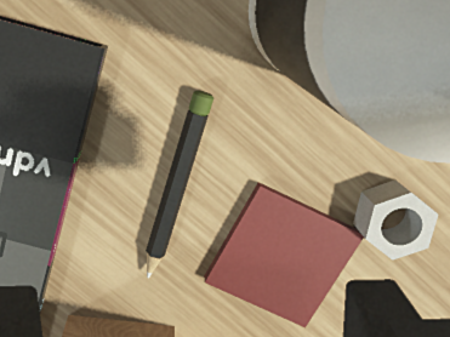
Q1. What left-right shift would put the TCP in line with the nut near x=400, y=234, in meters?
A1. Right by 0.090 m

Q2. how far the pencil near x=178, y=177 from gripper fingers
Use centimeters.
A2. ~7.0 cm

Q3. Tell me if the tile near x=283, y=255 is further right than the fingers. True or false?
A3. True

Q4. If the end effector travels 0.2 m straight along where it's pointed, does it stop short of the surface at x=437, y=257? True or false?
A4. False

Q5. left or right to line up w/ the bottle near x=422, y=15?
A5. Right

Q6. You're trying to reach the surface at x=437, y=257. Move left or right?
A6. Right

